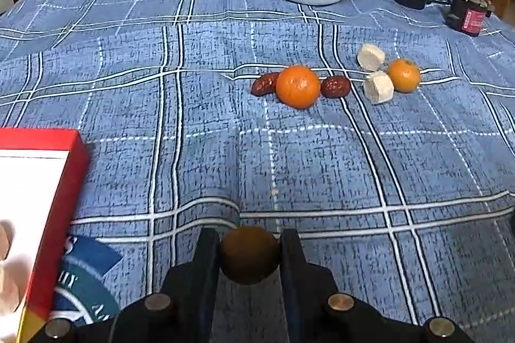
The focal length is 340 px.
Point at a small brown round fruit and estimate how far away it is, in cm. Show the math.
Location: (250, 255)
Edges: (249, 225), (249, 285)
Apparent size = 285 - 225 = 60 px
Physical size: about 2.1 cm
Depth = focal length * physical size / apparent size = 340 * 2.1 / 60 = 11.9 cm
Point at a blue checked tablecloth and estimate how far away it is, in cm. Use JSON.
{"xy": [307, 165], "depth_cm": 21.2}
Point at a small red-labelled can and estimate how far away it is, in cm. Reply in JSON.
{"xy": [470, 16], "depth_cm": 35.5}
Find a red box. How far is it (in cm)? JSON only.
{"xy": [73, 160], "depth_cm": 18.4}
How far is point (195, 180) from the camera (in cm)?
19.6
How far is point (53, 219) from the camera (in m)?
0.153
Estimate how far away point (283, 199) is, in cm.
19.4
